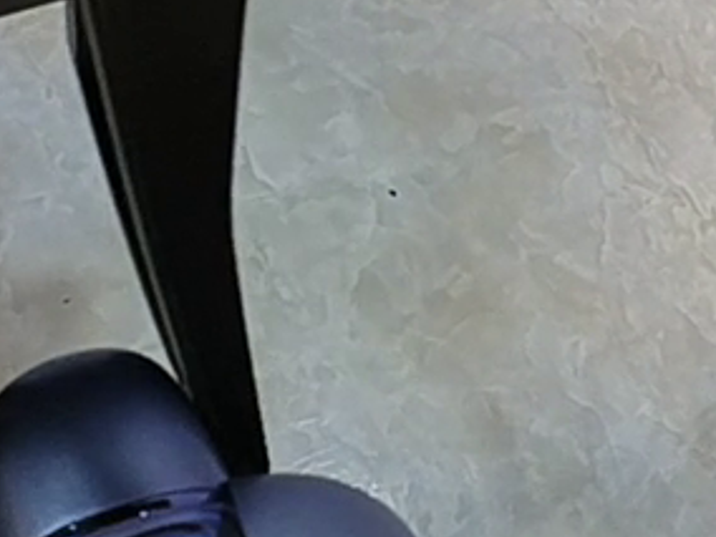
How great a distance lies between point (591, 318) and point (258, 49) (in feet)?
0.70

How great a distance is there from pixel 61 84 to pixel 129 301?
11.7 centimetres

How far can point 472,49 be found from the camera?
44.7cm

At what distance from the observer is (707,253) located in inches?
16.97

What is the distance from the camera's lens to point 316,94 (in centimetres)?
42.1

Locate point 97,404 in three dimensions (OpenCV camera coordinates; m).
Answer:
(-0.027, 0.014, 0.086)

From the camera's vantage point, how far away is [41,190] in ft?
1.24

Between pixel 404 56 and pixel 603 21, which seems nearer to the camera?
pixel 404 56

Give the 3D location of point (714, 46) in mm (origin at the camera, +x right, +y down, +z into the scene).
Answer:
(218, -132, 482)

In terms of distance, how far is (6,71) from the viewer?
15.57 inches

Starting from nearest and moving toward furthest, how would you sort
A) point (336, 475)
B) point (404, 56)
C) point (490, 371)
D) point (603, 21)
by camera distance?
point (336, 475) → point (490, 371) → point (404, 56) → point (603, 21)

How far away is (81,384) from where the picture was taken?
8.9 centimetres

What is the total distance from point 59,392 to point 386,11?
1.284ft

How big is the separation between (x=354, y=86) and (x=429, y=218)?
0.257 ft

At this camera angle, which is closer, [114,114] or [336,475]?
[114,114]

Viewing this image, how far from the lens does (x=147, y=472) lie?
81 mm

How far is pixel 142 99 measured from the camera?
0.266 feet

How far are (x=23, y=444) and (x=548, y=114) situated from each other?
39.6 centimetres

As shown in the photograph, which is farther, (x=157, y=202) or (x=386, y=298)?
(x=386, y=298)

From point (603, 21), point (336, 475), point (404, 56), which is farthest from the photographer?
point (603, 21)

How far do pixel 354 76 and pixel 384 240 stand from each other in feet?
0.29

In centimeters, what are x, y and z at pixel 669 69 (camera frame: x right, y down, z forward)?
(18.1, -11.3, 46.9)

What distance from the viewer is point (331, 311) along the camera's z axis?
38.5 cm
